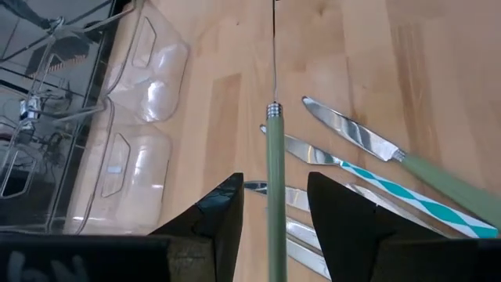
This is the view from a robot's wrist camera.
Q1. To grab the pale bluish handle located at 468,225, should the operator jog the gripper to the left or right, as seen in the camera image?
A: left B: right
A1. B

Q2. If an object at the centre and the pale bluish handle located at 468,225 were listed from left to right, would the pale bluish handle located at 468,225 be listed before or after the centre object?
A: after B: before
A2. A

Q3. Relative to the green-handled knife located at 482,203, is a leftward gripper move in the camera view a move away from or toward it?
A: toward B: away from
A3. B

Q4. Which sideways direction, right or left, would not bring the gripper nearer to the green-handled knife located at 482,203 as the camera sees it?
A: right B: left
A4. B

